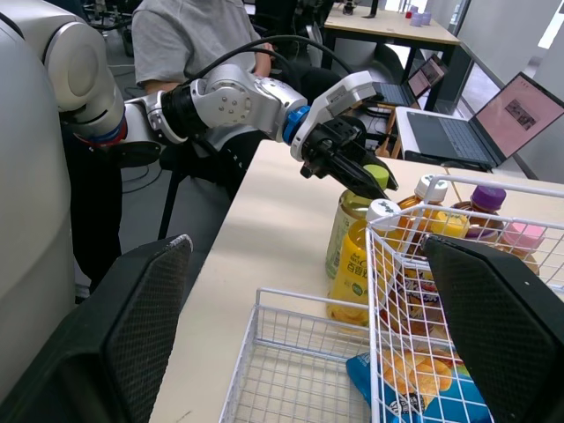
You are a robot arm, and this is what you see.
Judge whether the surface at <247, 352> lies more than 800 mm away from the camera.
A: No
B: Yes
A
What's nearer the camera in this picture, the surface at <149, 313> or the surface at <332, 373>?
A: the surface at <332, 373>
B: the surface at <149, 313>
B
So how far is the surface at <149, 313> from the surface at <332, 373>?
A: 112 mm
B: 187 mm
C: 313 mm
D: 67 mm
C
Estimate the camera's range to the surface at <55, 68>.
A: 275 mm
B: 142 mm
A
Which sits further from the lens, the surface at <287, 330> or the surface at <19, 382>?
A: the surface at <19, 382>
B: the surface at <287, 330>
B
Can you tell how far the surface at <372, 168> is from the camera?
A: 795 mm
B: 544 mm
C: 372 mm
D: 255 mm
C
